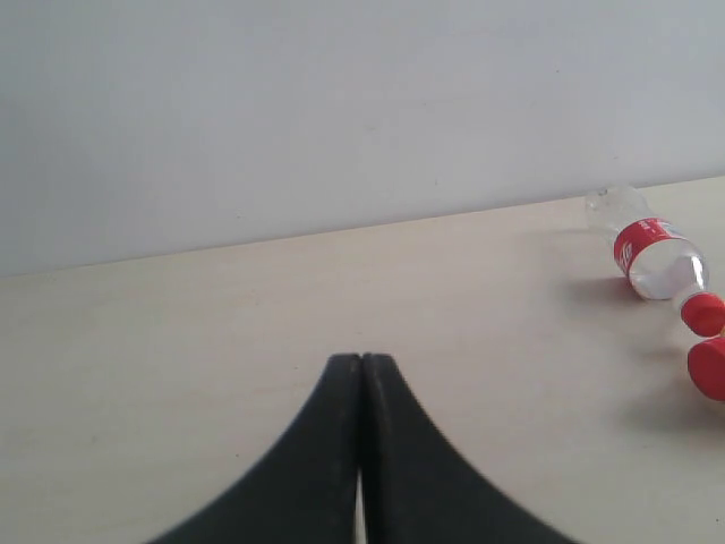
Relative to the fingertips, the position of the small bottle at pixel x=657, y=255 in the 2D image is higher.
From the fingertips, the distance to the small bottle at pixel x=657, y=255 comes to 44 cm.
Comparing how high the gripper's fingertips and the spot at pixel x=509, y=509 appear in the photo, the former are higher.
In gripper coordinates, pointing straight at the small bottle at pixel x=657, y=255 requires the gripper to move down.
